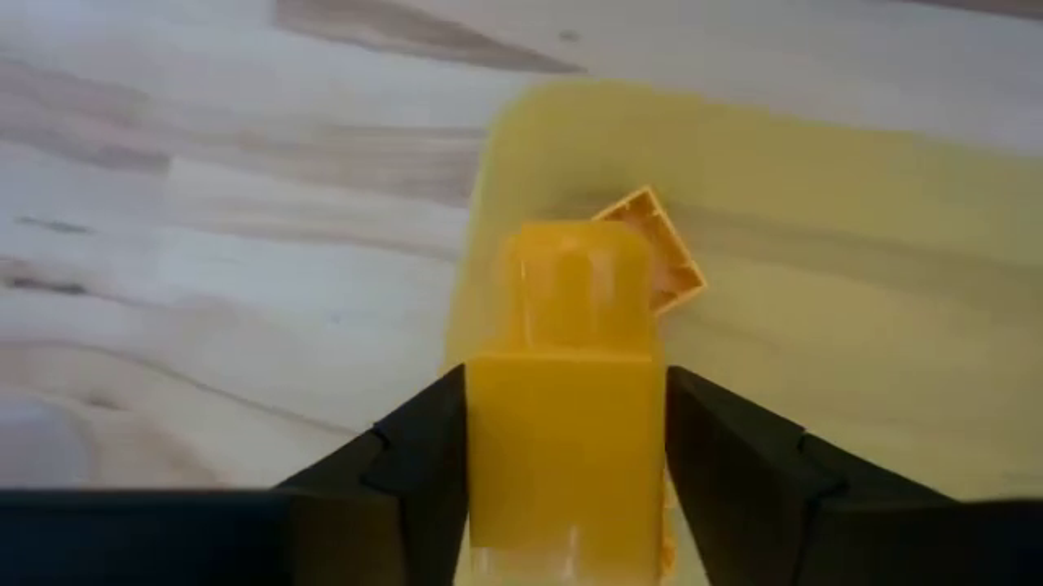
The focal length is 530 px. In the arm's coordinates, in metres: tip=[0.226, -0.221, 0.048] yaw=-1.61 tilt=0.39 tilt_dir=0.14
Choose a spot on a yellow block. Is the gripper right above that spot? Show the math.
Yellow block: pixel (569, 409)
Spot straight below the gripper: (572, 385)
Error right in the picture ≈ -0.001 m
Error up in the picture ≈ 0.000 m
Picture right, in the arm's axes = (cos(yaw), sin(yaw)) = (cos(-1.61), sin(-1.61)) = (-0.039, -0.999)
Picture up, in the arm's axes = (-sin(yaw), cos(yaw)) = (0.999, -0.039)
Move = error right * picture right + error up * picture up = -0.001 * (-0.039, -0.999) + 0.000 * (0.999, -0.039) = (0.000, 0.001) m
New position = tip + move = (0.226, -0.221) + (0.000, 0.001) = (0.226, -0.220) m
Length of the move = sqrt(0.000^2 + 0.001^2) = 0.001 m
Lined up (within 0.02 m)? 0.001 < 0.02, so yes
